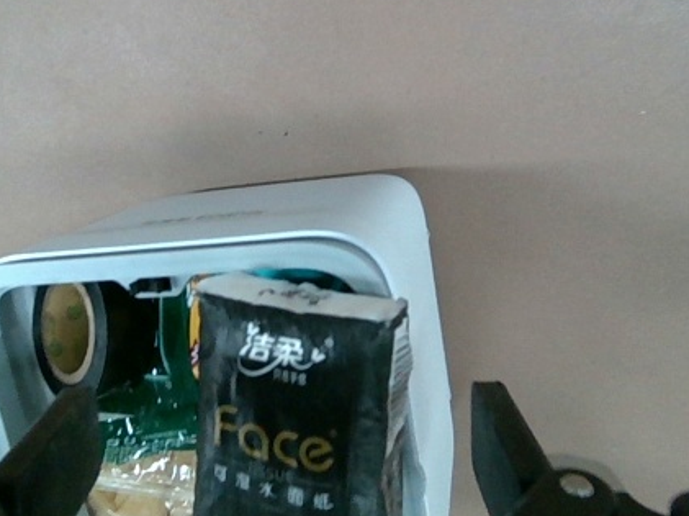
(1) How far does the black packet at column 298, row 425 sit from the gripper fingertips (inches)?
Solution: About 0.3 in from the black packet at column 298, row 425.
